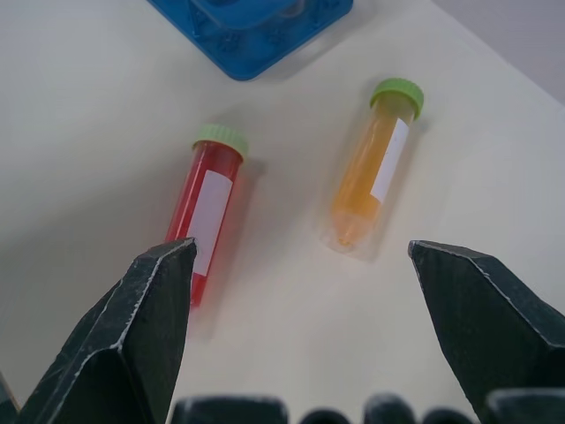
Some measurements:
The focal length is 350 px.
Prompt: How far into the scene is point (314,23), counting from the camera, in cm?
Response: 27.7 cm

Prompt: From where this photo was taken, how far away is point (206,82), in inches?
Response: 10.2 in

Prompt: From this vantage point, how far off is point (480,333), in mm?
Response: 71 mm

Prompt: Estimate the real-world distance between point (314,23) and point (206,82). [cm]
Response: 10.1 cm

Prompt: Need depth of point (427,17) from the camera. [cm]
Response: 30.0 cm

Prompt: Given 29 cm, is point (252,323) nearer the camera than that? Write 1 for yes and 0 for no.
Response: 1

